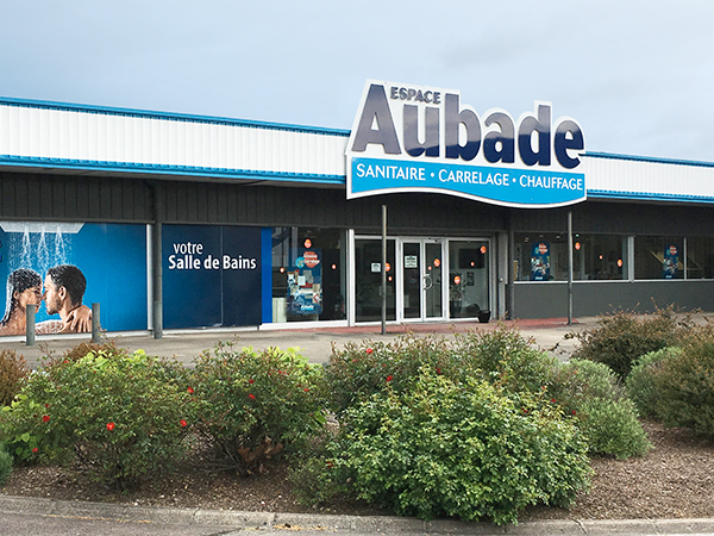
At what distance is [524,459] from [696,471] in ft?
6.96

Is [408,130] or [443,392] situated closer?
[443,392]

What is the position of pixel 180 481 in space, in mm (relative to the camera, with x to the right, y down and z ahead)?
(-1299, 1570, 6458)

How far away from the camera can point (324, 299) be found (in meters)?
21.9

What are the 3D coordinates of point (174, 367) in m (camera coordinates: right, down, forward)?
(-1.52, 0.83, 7.29)

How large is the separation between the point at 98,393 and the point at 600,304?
75.2 feet

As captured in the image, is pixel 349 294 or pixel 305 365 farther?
pixel 349 294

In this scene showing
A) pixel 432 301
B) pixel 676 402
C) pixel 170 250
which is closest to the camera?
pixel 676 402

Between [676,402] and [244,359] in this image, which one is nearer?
[244,359]

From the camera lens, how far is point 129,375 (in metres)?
6.19

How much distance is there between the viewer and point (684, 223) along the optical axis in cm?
2929

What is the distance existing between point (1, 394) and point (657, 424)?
6.47 meters

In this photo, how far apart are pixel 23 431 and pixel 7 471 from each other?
0.37 metres

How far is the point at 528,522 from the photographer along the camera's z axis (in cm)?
579

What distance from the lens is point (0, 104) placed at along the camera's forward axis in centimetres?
1587

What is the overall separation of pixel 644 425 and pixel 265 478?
4.27 metres

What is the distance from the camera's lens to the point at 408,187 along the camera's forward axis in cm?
2103

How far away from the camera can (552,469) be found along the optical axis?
19.2 ft

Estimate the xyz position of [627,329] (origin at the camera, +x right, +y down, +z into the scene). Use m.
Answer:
(3.38, 0.77, 11.48)

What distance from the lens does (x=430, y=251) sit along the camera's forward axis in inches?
945

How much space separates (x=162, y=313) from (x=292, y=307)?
3441 mm

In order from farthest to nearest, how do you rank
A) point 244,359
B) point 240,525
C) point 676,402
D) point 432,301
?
point 432,301 → point 676,402 → point 244,359 → point 240,525

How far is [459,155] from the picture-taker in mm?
21841
